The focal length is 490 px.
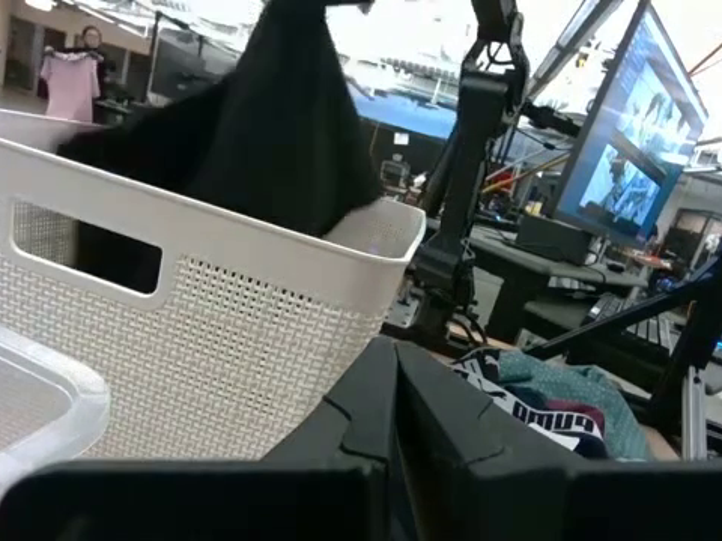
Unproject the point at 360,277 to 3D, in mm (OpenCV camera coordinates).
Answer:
(0, 3, 205)

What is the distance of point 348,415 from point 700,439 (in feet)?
2.380

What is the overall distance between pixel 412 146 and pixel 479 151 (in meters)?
3.834

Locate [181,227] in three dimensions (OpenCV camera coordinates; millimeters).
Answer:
(-78, -19, 209)

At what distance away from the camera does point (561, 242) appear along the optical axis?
115.7cm

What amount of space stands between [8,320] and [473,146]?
57.9cm

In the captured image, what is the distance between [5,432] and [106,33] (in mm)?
4800

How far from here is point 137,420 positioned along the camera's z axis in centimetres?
24.3

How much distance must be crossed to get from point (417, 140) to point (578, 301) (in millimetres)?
3486

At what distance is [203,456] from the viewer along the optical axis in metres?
0.242

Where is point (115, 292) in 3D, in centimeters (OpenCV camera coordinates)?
(-11.6, 1.0, 22.6)

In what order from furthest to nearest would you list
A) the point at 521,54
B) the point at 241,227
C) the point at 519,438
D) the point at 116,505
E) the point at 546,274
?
the point at 546,274 → the point at 521,54 → the point at 241,227 → the point at 519,438 → the point at 116,505

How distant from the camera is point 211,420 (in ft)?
0.775

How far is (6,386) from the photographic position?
7.52 inches

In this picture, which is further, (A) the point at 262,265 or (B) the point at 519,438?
(A) the point at 262,265

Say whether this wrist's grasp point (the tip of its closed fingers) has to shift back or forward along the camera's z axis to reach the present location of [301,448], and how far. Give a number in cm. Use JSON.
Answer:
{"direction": "back", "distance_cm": 4.9}

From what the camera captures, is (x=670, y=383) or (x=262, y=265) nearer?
(x=262, y=265)

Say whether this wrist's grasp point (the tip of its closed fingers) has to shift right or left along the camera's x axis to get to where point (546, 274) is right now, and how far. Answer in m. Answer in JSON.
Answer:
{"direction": "right", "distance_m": 0.372}

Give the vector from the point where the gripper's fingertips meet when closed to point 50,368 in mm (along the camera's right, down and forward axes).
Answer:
(-124, 17, 69)

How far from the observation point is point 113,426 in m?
0.246

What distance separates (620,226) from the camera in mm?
1181

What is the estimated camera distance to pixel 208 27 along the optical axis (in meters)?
3.967

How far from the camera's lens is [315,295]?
210mm

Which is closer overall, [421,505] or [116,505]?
[116,505]

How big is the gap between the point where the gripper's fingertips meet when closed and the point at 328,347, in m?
0.110

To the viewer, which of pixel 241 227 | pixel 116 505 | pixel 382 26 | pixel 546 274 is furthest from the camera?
pixel 382 26

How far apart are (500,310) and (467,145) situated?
1.605 ft
